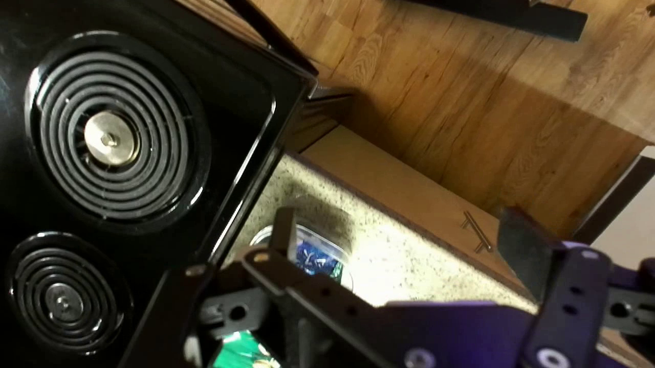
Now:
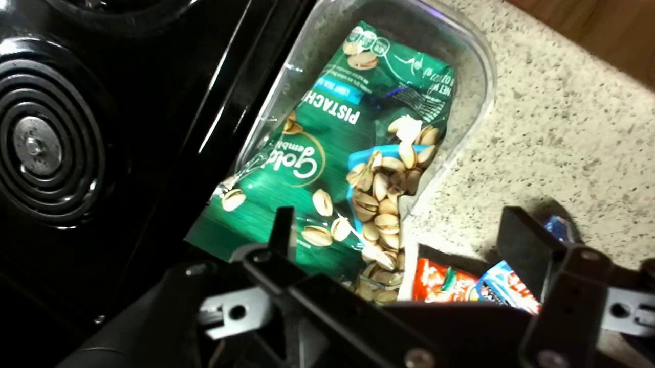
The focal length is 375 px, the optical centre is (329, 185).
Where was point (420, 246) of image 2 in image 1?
hidden
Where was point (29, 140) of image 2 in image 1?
[59, 299]
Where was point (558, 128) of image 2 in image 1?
[409, 278]
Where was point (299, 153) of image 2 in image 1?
hidden
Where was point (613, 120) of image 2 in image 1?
[438, 274]
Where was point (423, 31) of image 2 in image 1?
[325, 222]
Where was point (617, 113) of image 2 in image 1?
[440, 270]
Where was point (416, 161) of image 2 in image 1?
hidden
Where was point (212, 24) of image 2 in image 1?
[189, 230]
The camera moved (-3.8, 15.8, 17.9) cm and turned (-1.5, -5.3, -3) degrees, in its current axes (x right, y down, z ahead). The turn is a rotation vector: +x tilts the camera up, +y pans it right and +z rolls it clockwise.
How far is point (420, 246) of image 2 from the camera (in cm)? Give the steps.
In image 1: hidden, so can't triangulate
Depth: about 34.6 cm
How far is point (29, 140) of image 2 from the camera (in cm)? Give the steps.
In image 1: (59, 299)
Lens distortion: small
With the camera's turn undone = (59, 299) rotated by (1.5, 5.3, 3) degrees = (105, 270)
Parallax in y = 270 - 140 = 130 px
Pixels from centre = 270 - 185 = 85 px
Depth = (focal length * move down - pixels from centre * move ahead) / parallax = (375 * 15.8 - 85 * 17.9) / 130 = (5925 - 1521.5) / 130 = 4403.5 / 130 = 33.9 cm
